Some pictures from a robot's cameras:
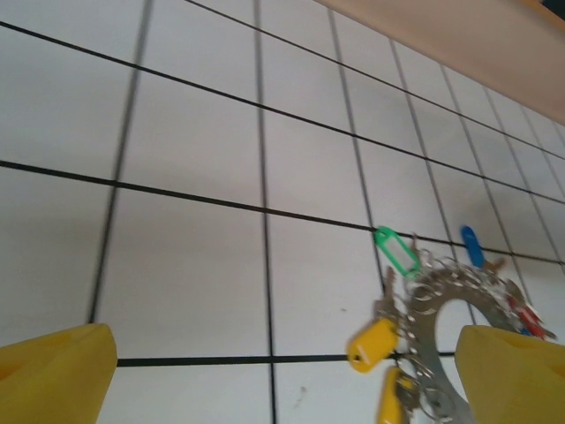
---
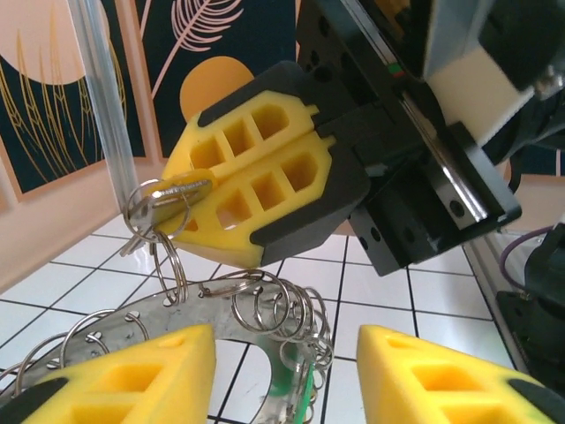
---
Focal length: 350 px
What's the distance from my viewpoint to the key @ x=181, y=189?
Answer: It's about 99 mm away.
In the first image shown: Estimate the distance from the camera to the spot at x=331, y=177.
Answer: Approximately 300 mm.
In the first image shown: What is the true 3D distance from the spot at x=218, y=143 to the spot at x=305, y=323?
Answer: That's roughly 142 mm.
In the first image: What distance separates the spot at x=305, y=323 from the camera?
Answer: Close to 229 mm.
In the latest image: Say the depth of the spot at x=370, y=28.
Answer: Maybe 115 mm.
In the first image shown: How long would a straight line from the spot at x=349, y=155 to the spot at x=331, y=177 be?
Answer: About 38 mm apart.
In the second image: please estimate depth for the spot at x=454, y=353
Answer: About 73 mm from the camera.
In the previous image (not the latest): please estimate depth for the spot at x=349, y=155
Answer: I'd say 323 mm.
